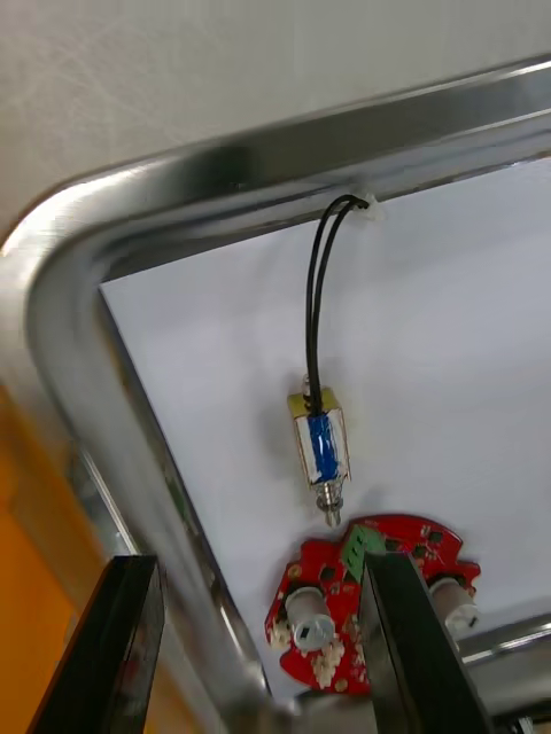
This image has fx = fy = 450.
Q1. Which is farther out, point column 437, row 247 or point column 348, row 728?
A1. Point column 348, row 728

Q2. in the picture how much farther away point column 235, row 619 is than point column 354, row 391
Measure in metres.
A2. 0.033 m

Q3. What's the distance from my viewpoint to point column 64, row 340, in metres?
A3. 0.115 m

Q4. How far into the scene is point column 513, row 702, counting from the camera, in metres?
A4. 0.197 m

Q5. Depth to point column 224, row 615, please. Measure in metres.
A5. 0.182 m

